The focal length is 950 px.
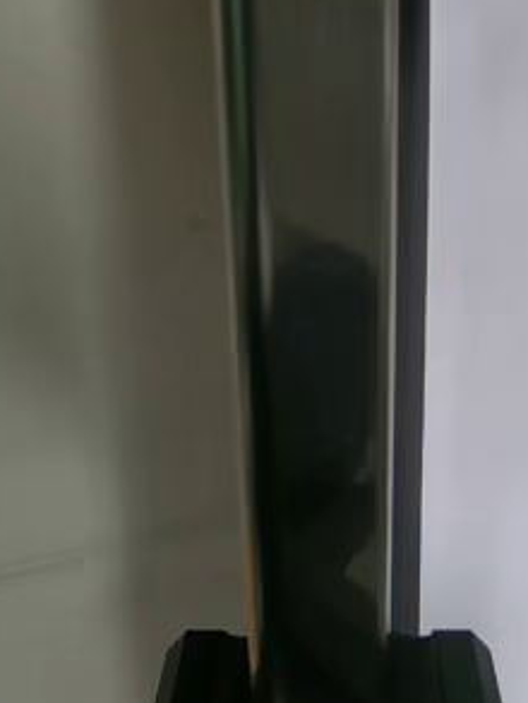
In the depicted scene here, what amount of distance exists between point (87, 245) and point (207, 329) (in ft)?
0.061

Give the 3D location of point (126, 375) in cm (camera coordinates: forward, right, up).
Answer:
(12.1, -1.7, -0.3)

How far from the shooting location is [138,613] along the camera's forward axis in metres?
0.138

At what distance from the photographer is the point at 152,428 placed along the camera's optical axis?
4.93 inches

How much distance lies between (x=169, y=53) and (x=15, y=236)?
0.089ft

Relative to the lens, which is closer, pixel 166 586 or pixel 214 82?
pixel 214 82

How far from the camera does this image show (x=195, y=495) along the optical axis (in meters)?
0.132

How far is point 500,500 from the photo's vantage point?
145mm

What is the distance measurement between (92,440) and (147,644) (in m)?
0.035

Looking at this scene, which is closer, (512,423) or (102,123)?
(102,123)

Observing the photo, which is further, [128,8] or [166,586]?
[166,586]

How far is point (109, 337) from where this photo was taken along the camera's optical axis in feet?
0.386

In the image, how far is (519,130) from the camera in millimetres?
116

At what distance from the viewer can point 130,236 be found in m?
0.112

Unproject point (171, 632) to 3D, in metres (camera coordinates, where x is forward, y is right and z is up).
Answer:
(0.141, -0.013, -0.039)

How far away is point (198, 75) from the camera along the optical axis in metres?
0.104
